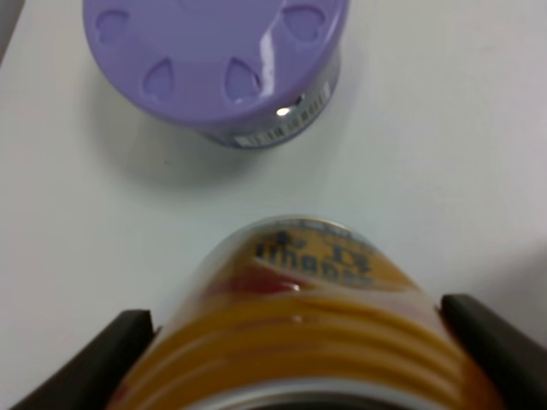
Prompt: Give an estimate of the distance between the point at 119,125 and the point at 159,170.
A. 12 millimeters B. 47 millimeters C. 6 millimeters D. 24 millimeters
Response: D

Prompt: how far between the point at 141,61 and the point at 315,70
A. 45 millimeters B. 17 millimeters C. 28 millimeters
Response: A

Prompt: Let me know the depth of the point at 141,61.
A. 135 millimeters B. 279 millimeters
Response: A

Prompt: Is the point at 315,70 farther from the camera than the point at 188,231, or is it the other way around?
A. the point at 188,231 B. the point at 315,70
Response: A

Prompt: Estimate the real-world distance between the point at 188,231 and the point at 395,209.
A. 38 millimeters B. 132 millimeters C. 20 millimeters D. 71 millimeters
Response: D

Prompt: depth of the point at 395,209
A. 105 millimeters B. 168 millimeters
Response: B

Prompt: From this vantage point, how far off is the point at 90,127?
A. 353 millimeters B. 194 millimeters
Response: B

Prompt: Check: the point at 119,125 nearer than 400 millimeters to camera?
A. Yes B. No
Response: A

